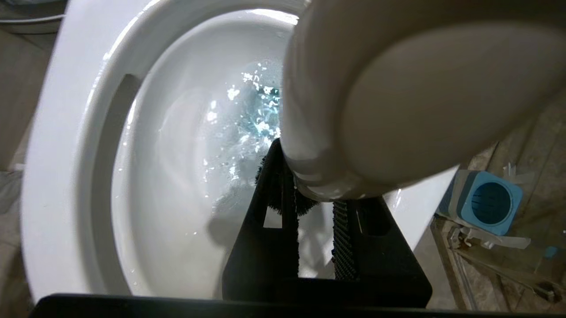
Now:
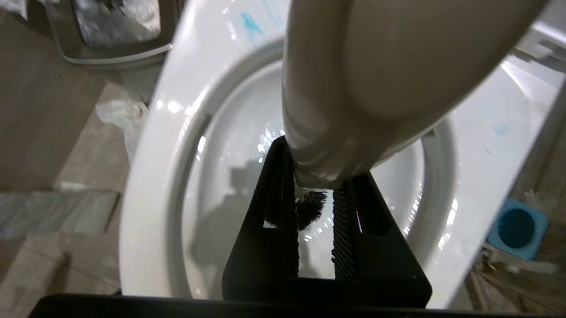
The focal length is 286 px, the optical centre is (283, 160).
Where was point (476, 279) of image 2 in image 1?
[452, 256]
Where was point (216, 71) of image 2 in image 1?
[131, 21]
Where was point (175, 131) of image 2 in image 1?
[86, 92]
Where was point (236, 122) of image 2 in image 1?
[177, 88]
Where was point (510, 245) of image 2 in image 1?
[484, 221]
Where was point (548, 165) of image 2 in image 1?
[529, 139]
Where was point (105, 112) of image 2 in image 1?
hidden
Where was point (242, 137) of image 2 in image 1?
[187, 105]
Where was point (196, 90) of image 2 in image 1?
[110, 44]
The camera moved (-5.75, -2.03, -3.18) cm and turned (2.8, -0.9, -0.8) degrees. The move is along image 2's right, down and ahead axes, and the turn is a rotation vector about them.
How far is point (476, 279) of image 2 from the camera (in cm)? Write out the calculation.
Same point in image 1: (452, 256)
Lens distortion: small
With the camera's turn undone = (452, 256) rotated by (-2.8, 0.9, 0.8) degrees = (460, 275)
Disparity in x = 460 - 476 = -16 px
Pixels from centre = 460 - 283 = 177 px
Depth = (focal length * move right - pixels from centre * move ahead) / disparity = (286 * (-5.75) - 177 * (-3.18)) / (-16) = (-1644.5 - (-562.86)) / (-16) = -1081.64 / (-16) = 67.6 cm
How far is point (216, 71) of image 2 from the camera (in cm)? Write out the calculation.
Same point in image 1: (131, 21)
Lens distortion: small
With the camera's turn undone = (131, 21) rotated by (-2.8, 0.9, 0.8) degrees = (142, 37)
Disparity in x = 142 - 216 = -74 px
Pixels from centre = 142 - 283 = -141 px
Depth = (focal length * move right - pixels from centre * move ahead) / disparity = (286 * (-5.75) - (-141) * (-3.18)) / (-74) = (-1644.5 - 448.38) / (-74) = -2092.88 / (-74) = 28.3 cm
